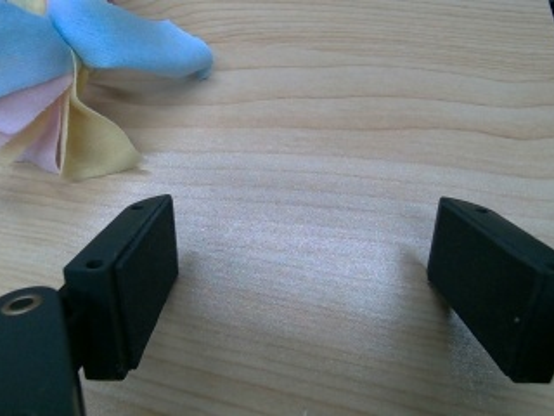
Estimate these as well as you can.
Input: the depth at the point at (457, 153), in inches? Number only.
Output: 4.8
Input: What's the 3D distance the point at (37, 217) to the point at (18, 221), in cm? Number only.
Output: 0.5
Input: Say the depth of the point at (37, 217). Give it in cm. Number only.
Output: 11.0
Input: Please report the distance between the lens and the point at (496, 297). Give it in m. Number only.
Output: 0.069
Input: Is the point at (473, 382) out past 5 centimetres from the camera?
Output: yes
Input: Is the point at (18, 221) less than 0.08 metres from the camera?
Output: no
